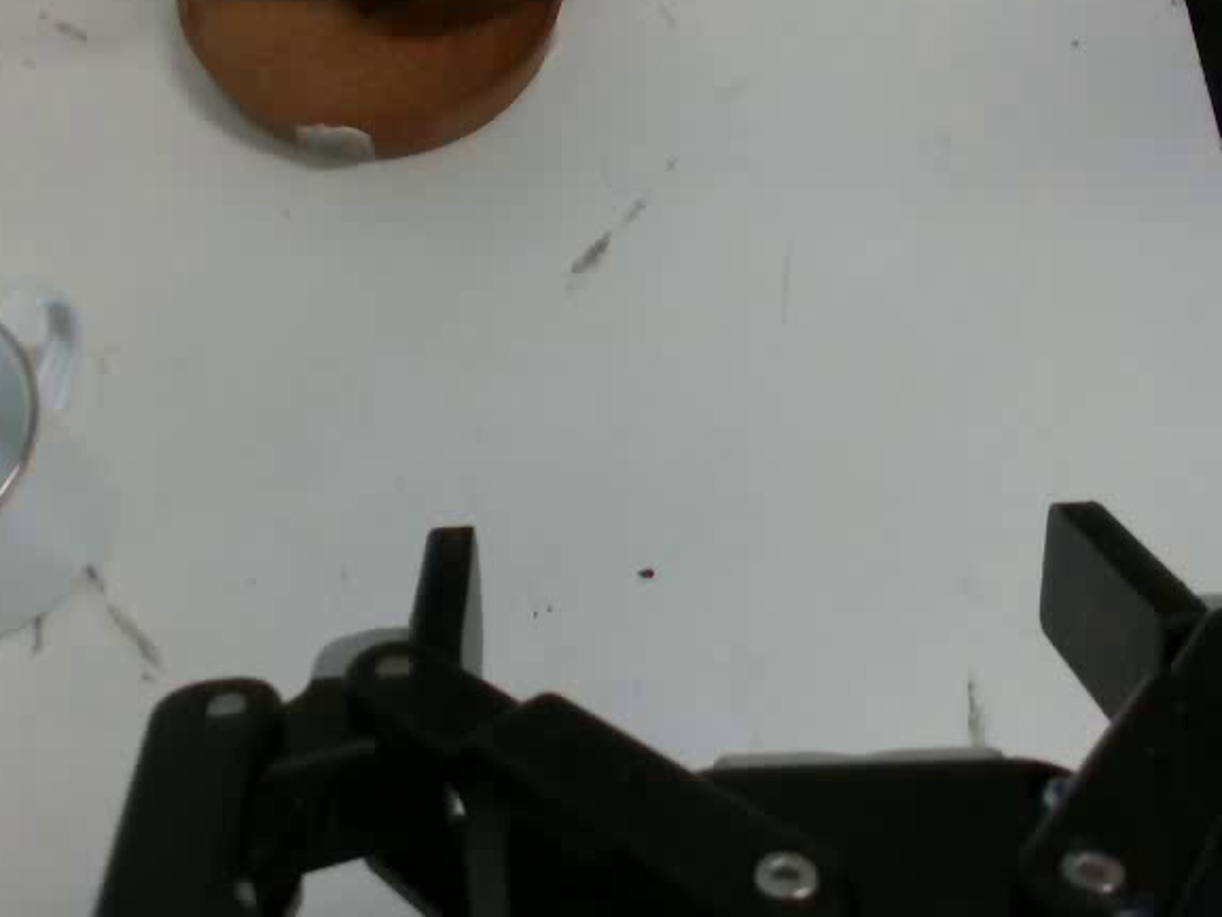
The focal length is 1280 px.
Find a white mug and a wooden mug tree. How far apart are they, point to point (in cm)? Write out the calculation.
White mug: at (9, 547), depth ~ 36.3 cm
Wooden mug tree: at (339, 15), depth ~ 49.1 cm
Difference across the image ~ 20.2 cm
Depth difference = 49.1 - 36.3 = 12.8 cm
Total distance = sqrt(difference across the image**2 + depth difference**2) = sqrt(20.2**2 + 12.8**2) = 23.9 cm
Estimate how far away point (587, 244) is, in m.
0.470
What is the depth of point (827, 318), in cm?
45.9
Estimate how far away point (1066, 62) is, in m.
0.513
